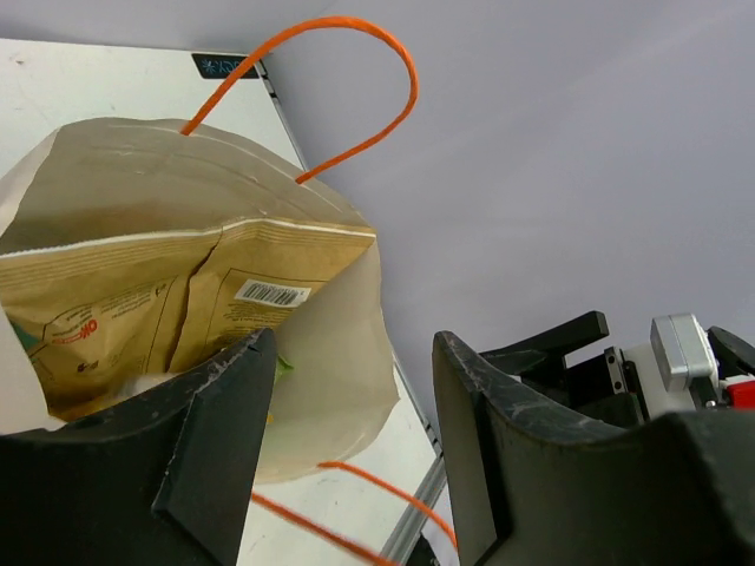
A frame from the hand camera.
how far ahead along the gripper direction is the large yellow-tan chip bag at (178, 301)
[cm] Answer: 7.3 centimeters
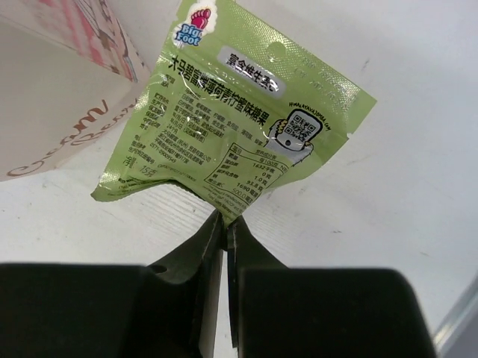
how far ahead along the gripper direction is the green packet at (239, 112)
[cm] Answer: 0.8 centimeters
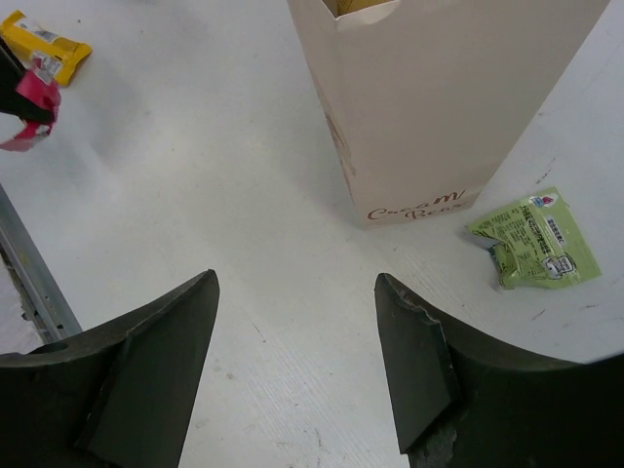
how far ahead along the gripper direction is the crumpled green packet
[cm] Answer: 14.4 centimeters
